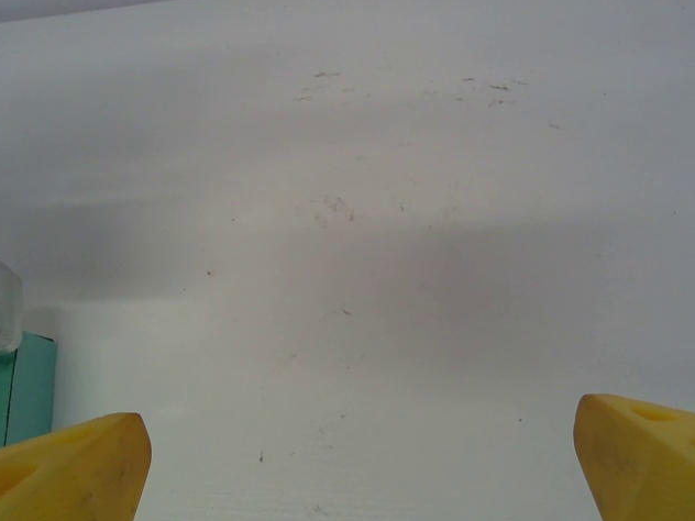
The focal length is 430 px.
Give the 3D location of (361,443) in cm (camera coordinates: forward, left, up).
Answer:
(23.3, -0.7, -9.9)

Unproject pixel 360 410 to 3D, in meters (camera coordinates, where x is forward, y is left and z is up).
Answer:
(0.240, -0.007, -0.084)

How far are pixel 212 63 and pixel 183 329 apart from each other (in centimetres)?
25.7

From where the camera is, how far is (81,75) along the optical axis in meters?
0.421

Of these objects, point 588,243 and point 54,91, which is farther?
point 54,91

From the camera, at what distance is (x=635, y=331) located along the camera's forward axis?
0.235m

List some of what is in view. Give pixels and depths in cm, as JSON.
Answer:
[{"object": "box", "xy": [25, 386], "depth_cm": 25.5}]

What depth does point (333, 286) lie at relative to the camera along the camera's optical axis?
27.7cm

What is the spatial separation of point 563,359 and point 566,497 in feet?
0.222

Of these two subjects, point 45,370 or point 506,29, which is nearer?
point 45,370

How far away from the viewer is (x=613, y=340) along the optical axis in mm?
235

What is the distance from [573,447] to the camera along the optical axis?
0.215 meters

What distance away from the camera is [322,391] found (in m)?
0.248

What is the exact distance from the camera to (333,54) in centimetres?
37.4

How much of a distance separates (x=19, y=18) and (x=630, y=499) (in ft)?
2.176

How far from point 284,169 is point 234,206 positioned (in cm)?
4.6

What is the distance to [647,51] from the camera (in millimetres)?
320

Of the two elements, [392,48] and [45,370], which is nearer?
[45,370]
